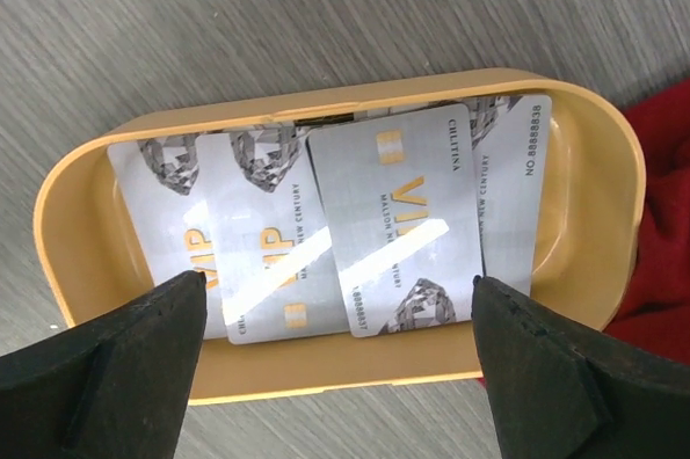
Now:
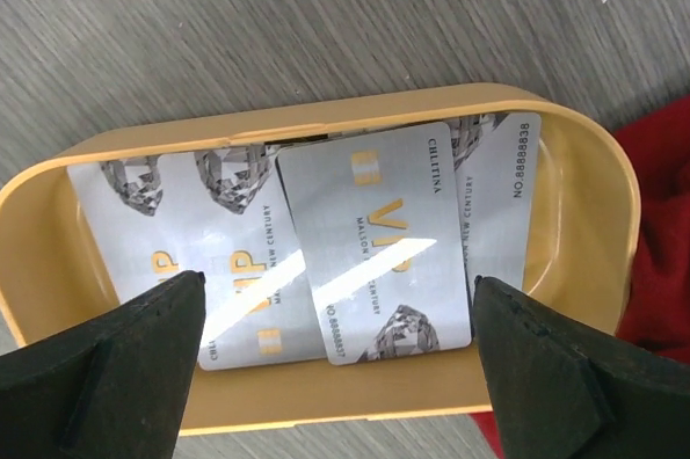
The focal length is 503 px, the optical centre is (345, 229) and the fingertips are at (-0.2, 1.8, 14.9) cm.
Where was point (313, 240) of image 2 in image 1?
[339, 217]
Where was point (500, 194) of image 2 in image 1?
[513, 172]
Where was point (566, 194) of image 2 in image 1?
[574, 169]
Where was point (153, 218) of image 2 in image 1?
[188, 197]
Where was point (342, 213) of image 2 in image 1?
[367, 191]
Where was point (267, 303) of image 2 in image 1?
[294, 278]
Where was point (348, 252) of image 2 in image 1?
[372, 227]
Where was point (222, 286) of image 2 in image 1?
[252, 262]
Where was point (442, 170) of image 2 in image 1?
[461, 150]
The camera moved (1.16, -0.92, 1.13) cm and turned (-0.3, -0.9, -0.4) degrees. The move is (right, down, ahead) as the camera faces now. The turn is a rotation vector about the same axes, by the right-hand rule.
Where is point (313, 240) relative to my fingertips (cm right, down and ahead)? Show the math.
Same point in image 1: (339, 217)
Lens distortion: small
Corrected for the turn = (339, 217) rotated by (0.3, 0.9, 0.4) degrees = (347, 214)
Disparity in x = 347 - 313 = 34 px
Pixels from centre = 347 - 345 = 2 px
Depth = (focal length × move right - pixels from centre × move ahead) / disparity = (503 × 1.16 - 2 × 1.13) / 34 = (583.48 - 2.26) / 34 = 581.22 / 34 = 17.1 cm
Right of the camera = (x - centre x) × depth / focal length = (313 - 345) × 17.1 / 503 = -1.1 cm
Down from the camera = (y - centre y) × depth / focal length = (240 - 229) × 17.1 / 503 = 0.4 cm
From the fingertips = (right, down, depth) - fingertips = (-1.1, 0.4, 17.1) - (-0.2, 1.8, 14.9) = (-0.9, -1.4, 2.2) cm
Between the fingers? no
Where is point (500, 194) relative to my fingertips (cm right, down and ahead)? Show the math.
Same point in image 1: (513, 172)
Lens distortion: small
Corrected for the turn = (513, 172) rotated by (0.3, 0.9, 0.4) degrees = (522, 170)
Disparity in y = 170 - 194 = -24 px
Pixels from centre = 170 - 229 = -59 px
Depth = (focal length × move down - pixels from centre × move ahead) / disparity = (503 × (-0.92) - (-59) × 1.13) / (-24) = (-462.76 - (-66.67)) / (-24) = -396.09 / (-24) = 16.5 cm
Right of the camera = (x - centre x) × depth / focal length = (500 - 345) × 16.5 / 503 = 5.1 cm
Down from the camera = (y - centre y) × depth / focal length = (194 - 229) × 16.5 / 503 = -1.1 cm
From the fingertips = (right, down, depth) - fingertips = (5.1, -1.1, 16.5) - (-0.2, 1.8, 14.9) = (5.3, -2.9, 1.6) cm
Between the fingers? no
